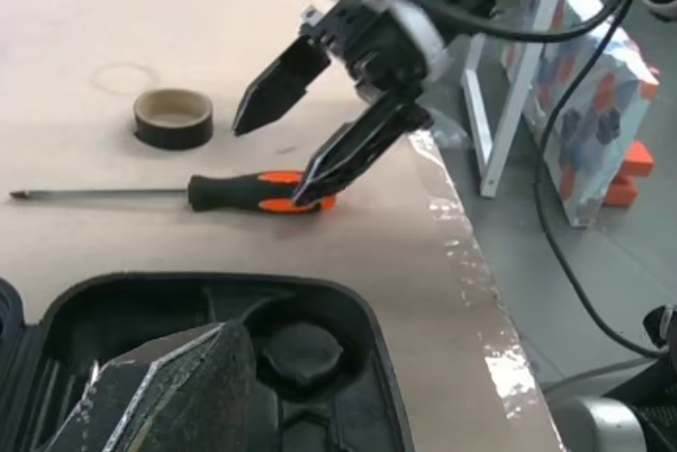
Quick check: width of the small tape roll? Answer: Roughly 44 mm
